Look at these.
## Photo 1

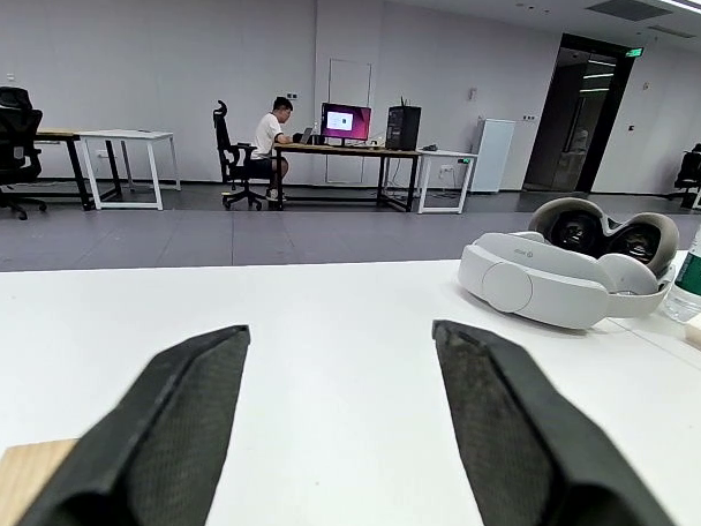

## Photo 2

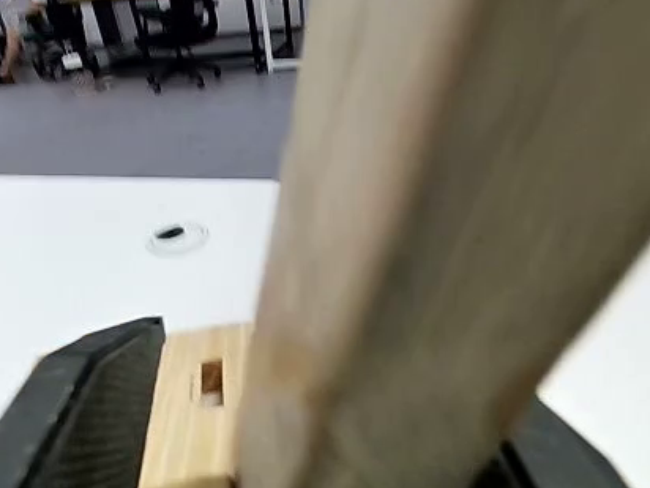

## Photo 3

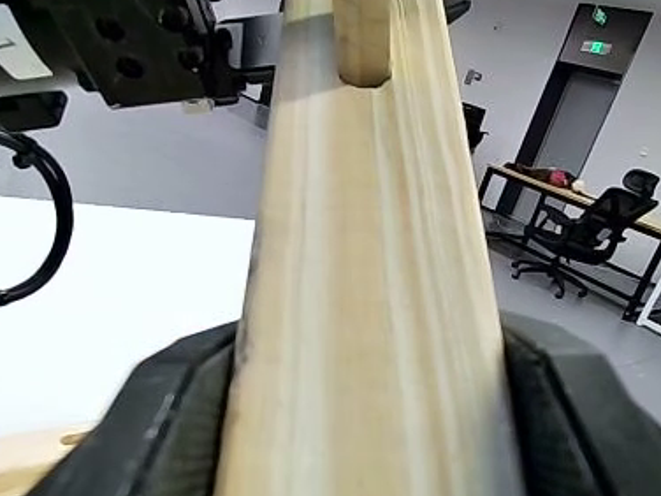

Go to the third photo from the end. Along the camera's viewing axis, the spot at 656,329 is 35.1 centimetres out.
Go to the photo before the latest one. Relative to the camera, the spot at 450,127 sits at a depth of 4.3 centimetres.
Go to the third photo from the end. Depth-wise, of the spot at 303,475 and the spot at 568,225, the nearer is the spot at 303,475.
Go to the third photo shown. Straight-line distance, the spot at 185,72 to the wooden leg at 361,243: 11.2 centimetres.
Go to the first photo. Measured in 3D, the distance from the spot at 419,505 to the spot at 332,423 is 6.6 centimetres.
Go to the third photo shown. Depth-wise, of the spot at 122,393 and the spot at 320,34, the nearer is the spot at 122,393.
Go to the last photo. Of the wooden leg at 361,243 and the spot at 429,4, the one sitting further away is the spot at 429,4.
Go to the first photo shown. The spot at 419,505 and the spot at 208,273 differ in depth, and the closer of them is the spot at 419,505.
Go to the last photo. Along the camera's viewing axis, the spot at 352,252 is 9.1 centimetres out.
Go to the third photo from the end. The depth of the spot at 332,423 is 20.6 centimetres.
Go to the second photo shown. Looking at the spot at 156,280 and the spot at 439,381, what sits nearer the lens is the spot at 439,381.
